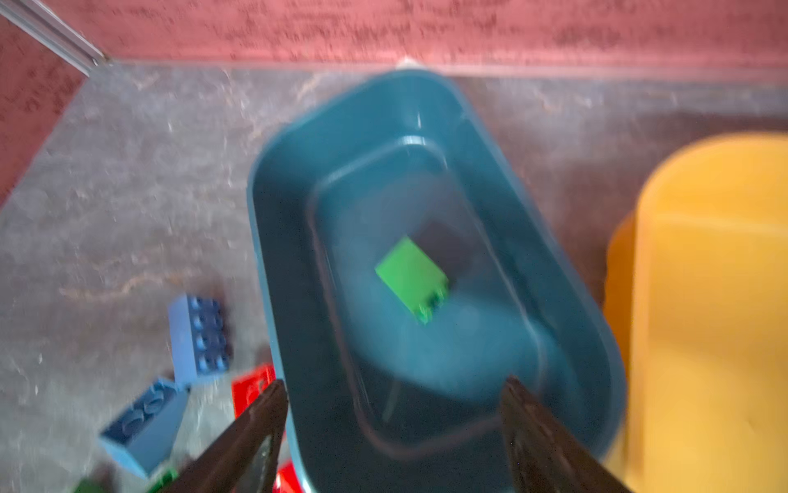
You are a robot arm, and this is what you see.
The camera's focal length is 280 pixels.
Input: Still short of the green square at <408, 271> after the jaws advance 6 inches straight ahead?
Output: No.
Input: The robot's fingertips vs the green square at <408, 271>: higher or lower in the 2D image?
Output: Lower.
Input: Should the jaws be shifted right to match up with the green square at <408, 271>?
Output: Yes.
